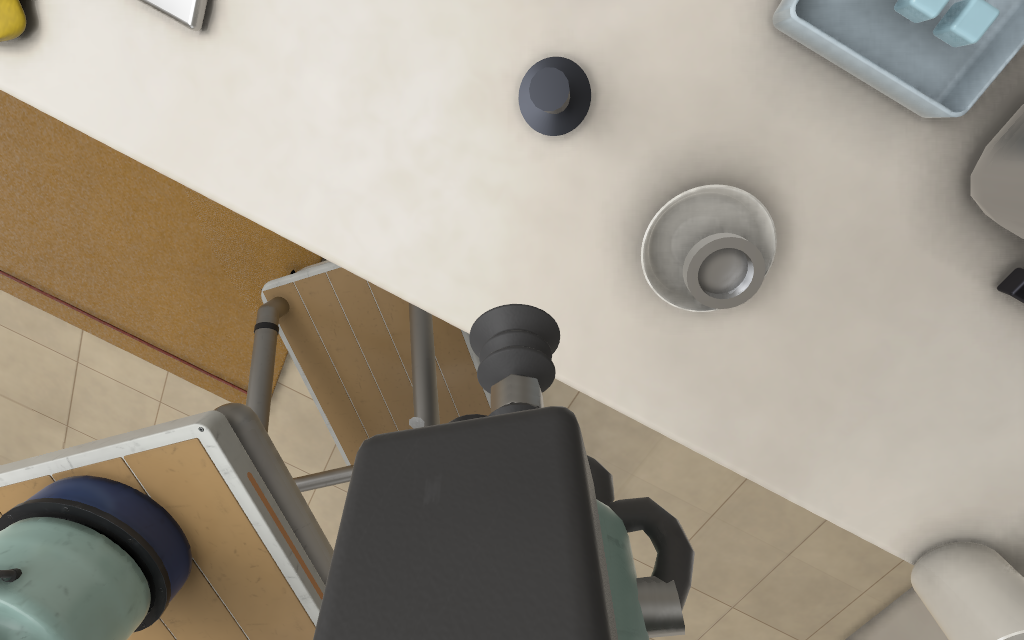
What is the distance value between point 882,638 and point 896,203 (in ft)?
6.329

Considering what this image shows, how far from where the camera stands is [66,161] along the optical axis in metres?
1.388

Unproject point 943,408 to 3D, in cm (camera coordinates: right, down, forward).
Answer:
(38.7, 7.9, 44.2)

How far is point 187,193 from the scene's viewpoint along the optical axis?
1.383m

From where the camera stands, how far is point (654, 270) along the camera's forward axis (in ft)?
1.337

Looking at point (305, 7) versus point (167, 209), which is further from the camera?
point (167, 209)

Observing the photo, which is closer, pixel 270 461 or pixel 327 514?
pixel 270 461

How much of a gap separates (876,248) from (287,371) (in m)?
1.582

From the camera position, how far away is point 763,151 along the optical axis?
0.382 meters

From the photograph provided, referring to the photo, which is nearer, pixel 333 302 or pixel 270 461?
pixel 270 461

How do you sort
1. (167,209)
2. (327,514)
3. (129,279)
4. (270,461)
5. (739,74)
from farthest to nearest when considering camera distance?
(327,514) > (129,279) > (167,209) > (270,461) > (739,74)

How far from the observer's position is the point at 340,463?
1.704 metres

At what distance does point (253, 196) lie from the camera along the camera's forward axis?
17.38 inches

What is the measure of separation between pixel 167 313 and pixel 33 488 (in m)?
1.208

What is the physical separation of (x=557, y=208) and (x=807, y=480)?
1.193ft

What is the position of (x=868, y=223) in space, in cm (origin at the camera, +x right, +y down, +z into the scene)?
(28.4, -7.7, 39.2)

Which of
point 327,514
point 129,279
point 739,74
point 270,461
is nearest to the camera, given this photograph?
point 739,74

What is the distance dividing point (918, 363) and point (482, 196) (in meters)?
0.405

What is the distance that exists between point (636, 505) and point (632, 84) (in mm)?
361

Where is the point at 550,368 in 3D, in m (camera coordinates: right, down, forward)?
(0.010, 0.012, 0.123)

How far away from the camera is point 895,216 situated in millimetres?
388

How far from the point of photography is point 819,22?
34.5 centimetres

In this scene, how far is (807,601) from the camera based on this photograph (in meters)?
1.696
